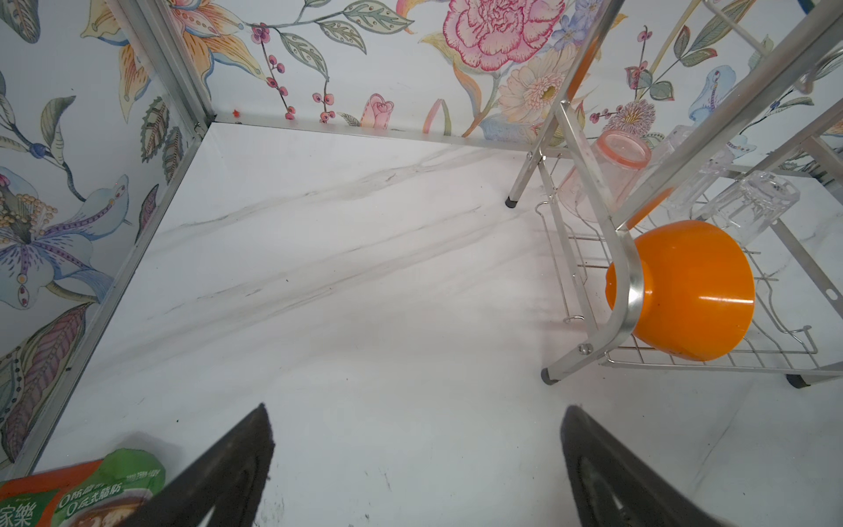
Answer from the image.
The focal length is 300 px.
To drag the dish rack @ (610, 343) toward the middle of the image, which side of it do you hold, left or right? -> left
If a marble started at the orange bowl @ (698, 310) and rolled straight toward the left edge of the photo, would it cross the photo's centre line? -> yes
